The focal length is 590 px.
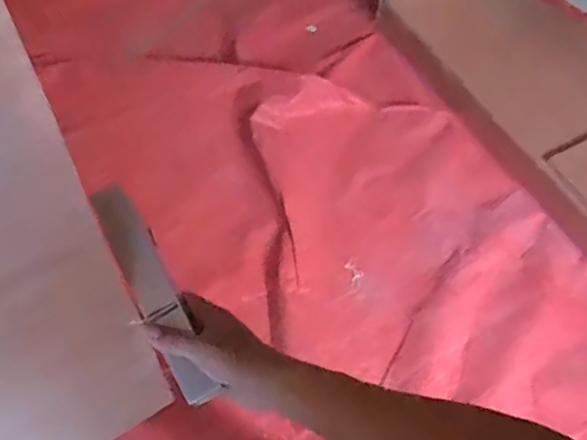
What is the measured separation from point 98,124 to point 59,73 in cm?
15.1

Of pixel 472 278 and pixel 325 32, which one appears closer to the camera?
pixel 472 278

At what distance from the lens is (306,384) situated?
0.487 metres

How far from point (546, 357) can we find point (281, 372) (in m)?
1.151

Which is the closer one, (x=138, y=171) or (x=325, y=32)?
(x=138, y=171)

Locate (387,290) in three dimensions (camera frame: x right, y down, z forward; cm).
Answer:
(23.5, 17.6, 147.3)

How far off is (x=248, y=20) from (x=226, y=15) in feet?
0.214

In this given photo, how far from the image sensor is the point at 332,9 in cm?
170.2

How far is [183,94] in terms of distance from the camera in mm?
1561

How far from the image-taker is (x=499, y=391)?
56.11 inches

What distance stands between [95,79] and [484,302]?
1.134 meters

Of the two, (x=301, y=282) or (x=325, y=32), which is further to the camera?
(x=325, y=32)

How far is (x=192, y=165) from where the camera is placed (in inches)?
61.05

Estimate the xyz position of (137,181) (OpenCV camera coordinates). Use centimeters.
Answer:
(-40.4, -10.0, 152.6)

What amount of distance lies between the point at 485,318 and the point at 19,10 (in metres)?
1.368

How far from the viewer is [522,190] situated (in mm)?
1501

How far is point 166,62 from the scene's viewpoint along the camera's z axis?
1.543 meters

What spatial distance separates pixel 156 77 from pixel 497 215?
3.136ft

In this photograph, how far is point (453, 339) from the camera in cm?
145.2

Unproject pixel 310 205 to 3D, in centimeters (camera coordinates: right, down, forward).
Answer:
(4.3, -3.7, 151.2)

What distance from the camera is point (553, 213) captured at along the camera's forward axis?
58.69 inches
